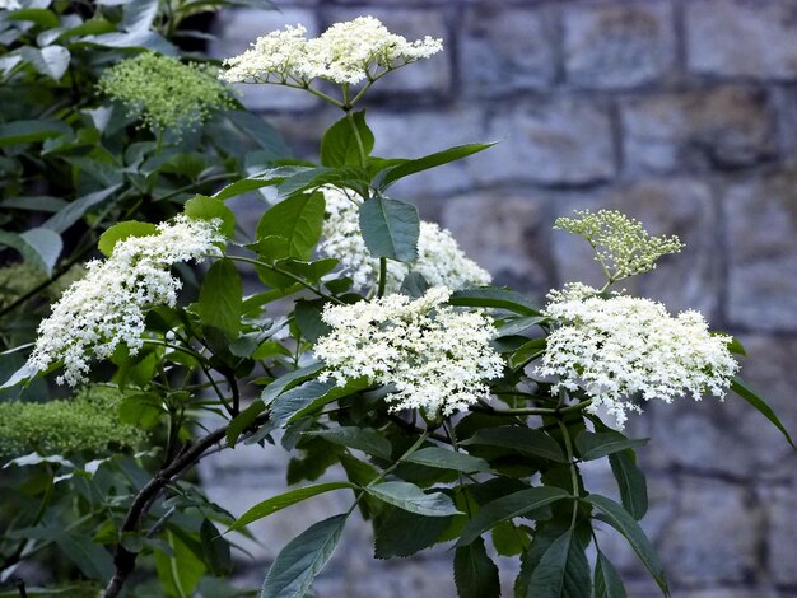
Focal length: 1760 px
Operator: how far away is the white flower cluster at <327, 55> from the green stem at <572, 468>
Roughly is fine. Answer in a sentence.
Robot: It comes to 0.3 m.
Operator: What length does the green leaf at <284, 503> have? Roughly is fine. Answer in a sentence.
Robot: It measures roughly 0.1 m.
